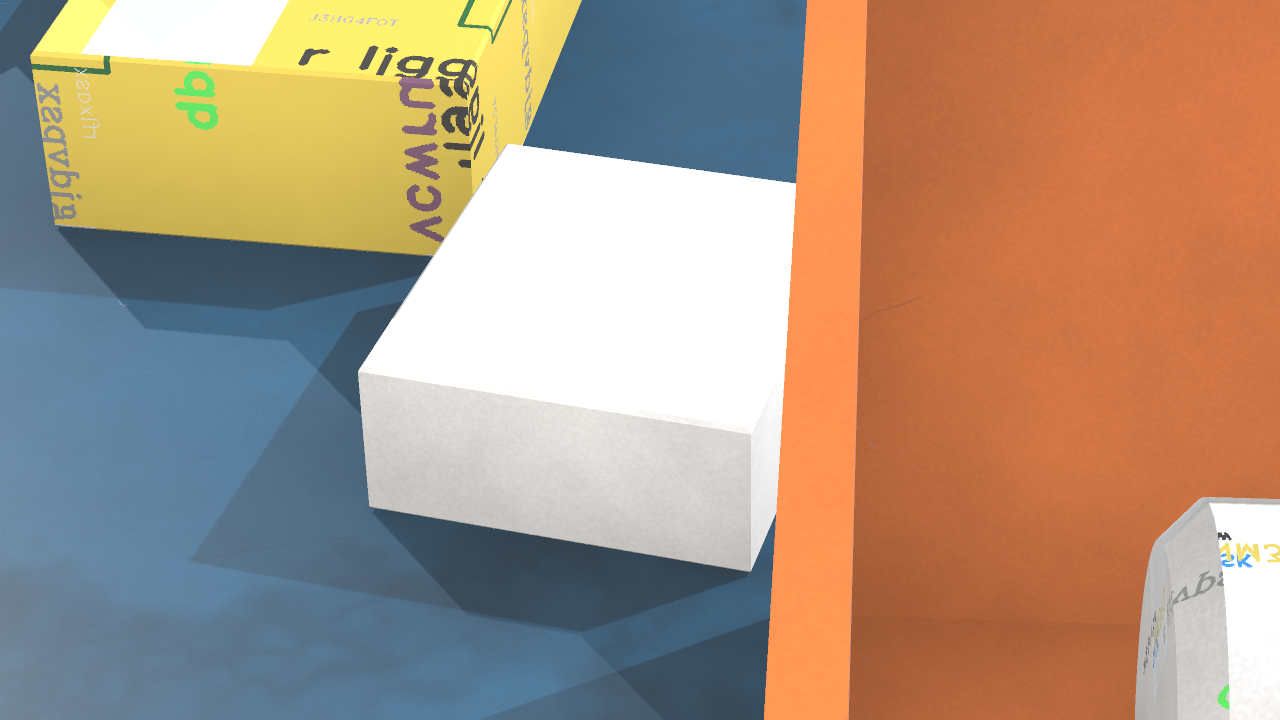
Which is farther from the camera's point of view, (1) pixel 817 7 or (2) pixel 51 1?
(2) pixel 51 1

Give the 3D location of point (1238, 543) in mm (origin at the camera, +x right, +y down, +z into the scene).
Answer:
(80, 25, 418)

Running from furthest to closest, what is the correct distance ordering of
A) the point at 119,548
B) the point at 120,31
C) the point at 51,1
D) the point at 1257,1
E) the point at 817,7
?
the point at 51,1 → the point at 120,31 → the point at 119,548 → the point at 1257,1 → the point at 817,7

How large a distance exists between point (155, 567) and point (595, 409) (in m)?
0.08

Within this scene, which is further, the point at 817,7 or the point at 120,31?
the point at 120,31

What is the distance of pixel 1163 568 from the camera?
0.43 metres

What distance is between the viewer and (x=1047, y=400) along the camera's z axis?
497 millimetres

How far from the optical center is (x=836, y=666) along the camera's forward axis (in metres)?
0.26

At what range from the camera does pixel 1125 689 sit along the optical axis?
0.51 meters

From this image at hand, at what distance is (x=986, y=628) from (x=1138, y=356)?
0.06 m

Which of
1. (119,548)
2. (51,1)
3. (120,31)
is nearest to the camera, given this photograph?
(119,548)

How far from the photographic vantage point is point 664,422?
20.71 inches

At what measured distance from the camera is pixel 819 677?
0.839ft

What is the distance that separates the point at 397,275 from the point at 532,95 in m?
0.07

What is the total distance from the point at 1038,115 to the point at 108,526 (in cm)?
18.9

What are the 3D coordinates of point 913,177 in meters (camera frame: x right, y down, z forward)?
(0.042, -0.028, 0.475)

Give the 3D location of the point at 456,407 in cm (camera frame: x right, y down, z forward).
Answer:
(-3.2, 0.8, 53.7)

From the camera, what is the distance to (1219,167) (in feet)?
1.54

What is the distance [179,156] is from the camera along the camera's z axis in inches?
24.47

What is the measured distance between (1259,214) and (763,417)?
97mm

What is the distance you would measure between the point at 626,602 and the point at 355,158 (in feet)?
0.41

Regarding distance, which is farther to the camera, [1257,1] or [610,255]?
[610,255]

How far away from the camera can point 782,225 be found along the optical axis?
575 mm
